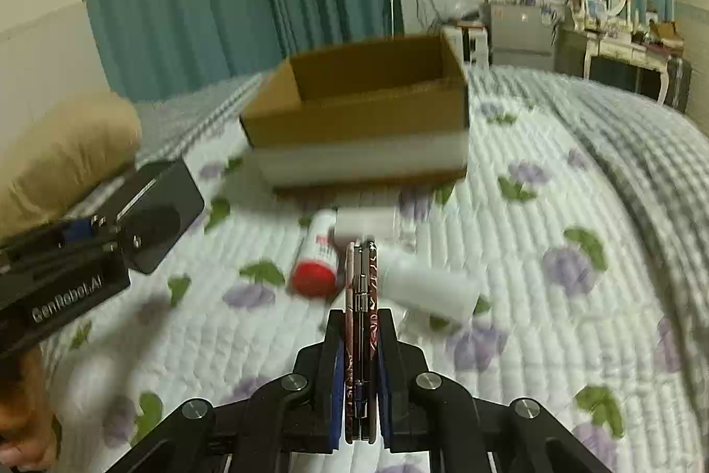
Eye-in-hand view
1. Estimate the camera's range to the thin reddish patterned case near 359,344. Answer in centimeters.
Measured from the camera, the thin reddish patterned case near 359,344 is 9.4 cm away.
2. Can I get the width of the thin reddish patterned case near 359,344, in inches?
The width of the thin reddish patterned case near 359,344 is 0.4 in.
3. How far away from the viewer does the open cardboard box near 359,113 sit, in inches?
From the lens, the open cardboard box near 359,113 is about 10.7 in away.
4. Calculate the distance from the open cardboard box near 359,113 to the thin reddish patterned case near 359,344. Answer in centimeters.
The 3D distance between the open cardboard box near 359,113 and the thin reddish patterned case near 359,344 comes to 22.5 cm.
